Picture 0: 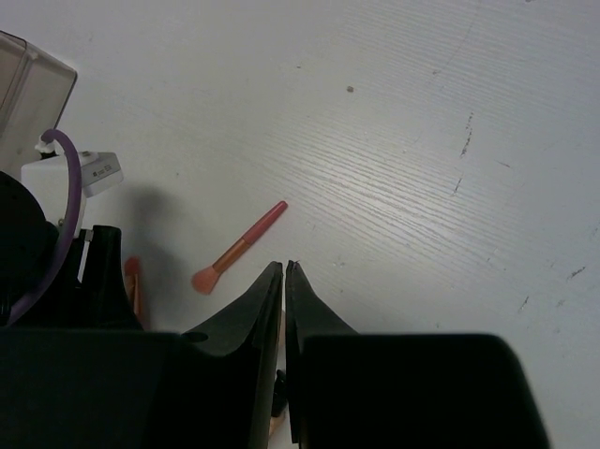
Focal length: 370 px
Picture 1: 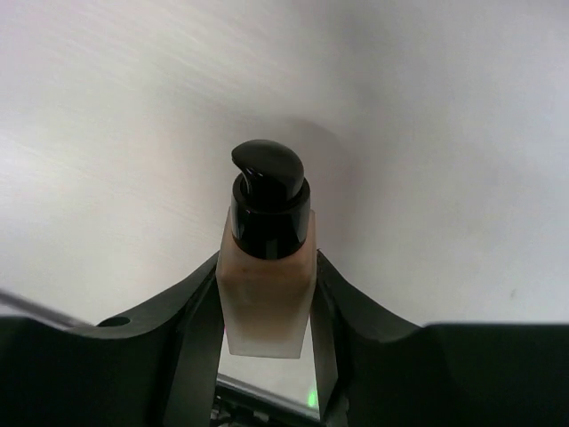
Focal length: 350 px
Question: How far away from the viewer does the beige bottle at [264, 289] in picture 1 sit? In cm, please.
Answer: 11.3 cm

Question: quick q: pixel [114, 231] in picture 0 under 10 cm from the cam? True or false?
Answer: false

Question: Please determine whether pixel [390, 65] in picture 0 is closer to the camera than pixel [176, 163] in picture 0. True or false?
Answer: true

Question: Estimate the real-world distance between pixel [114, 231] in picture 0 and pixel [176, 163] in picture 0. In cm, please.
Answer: 11.1 cm

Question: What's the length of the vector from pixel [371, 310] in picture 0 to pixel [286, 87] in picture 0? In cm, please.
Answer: 21.8 cm

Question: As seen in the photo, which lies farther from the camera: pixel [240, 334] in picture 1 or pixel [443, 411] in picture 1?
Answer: pixel [240, 334] in picture 1

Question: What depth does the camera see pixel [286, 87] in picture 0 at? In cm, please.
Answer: 34.6 cm

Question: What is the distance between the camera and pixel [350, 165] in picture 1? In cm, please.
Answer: 13.7 cm

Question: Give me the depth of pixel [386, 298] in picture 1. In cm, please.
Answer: 18.9 cm

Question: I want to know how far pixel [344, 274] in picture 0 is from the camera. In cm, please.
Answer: 31.6 cm

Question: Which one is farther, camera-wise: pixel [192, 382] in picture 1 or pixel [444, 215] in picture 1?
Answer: pixel [444, 215] in picture 1

